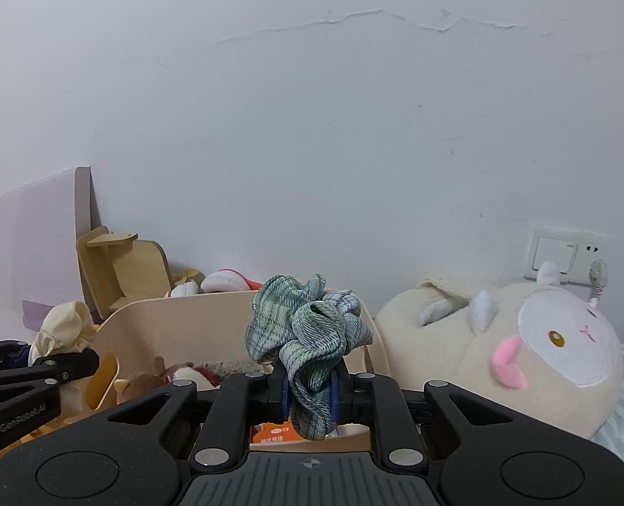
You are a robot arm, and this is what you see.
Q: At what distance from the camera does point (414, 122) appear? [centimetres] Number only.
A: 39.6
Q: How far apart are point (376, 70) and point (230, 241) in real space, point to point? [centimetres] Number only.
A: 34.2
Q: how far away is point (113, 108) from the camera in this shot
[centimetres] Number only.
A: 47.8
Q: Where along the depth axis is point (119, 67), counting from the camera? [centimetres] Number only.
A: 44.5
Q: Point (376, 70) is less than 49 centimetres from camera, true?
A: Yes.
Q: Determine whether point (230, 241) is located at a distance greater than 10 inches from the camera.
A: Yes.
